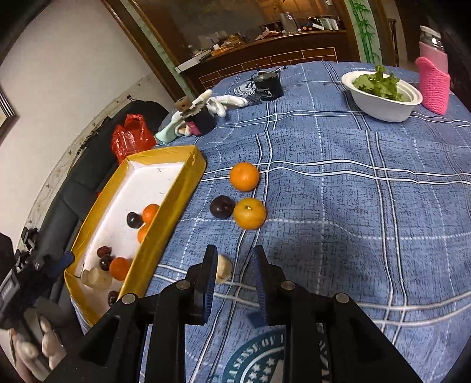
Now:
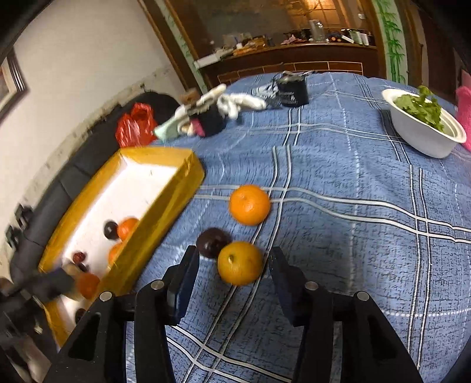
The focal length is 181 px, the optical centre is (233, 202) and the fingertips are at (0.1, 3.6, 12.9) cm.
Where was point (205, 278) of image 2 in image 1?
[220, 234]
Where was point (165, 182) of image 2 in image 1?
[176, 173]
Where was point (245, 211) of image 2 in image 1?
[243, 180]
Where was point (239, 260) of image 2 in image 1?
[250, 207]
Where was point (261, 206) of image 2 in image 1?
[253, 176]
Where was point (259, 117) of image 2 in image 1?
[243, 112]
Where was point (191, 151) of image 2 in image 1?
[194, 146]
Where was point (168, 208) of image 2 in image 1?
[182, 192]
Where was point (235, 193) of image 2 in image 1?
[233, 168]
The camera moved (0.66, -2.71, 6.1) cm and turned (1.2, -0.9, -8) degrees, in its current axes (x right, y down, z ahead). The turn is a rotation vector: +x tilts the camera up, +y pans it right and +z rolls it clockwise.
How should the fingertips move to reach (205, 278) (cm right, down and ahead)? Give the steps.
Same point in image 1: (220, 234)
Lens distortion: too large to triangulate
Depth by eye ≈ 14.5 cm
Right of the camera ≈ -2.4 cm
Down from the camera ≈ 6.5 cm
From the fingertips = (right, down, depth) − fingertips = (-2.4, 6.5, 14.5) − (0.1, 3.6, 12.9) = (-2.5, 2.9, 1.6) cm
Would the fingertips close on that exact spot? no
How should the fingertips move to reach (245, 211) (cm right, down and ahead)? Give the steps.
Same point in image 1: (243, 180)
Lens distortion: small
Without the rotation = (243, 180) rotated by (-1.2, 0.9, 8) degrees = (249, 186)
Shift in y = 186 − 211 = -25 px
Pixels from centre = 186 − 202 = -16 px
Depth = (focal length × move down − pixels from centre × move ahead) / shift = (181 × (-2.71) − (-16) × 6.1) / (-25) = (-490.51 − (-97.6)) / (-25) = -392.91 / (-25) = 15.7 cm
Right of the camera = (x − centre x) × depth / focal length = (245 − 233) × 15.7 / 181 = 1.0 cm
Down from the camera = (y − centre y) × depth / focal length = (211 − 202) × 15.7 / 181 = 0.8 cm
From the fingertips = (right, down, depth) − fingertips = (1.0, 0.8, 15.7) − (0.1, 3.6, 12.9) = (0.9, -2.8, 2.8) cm
Would the fingertips close on that exact spot? no
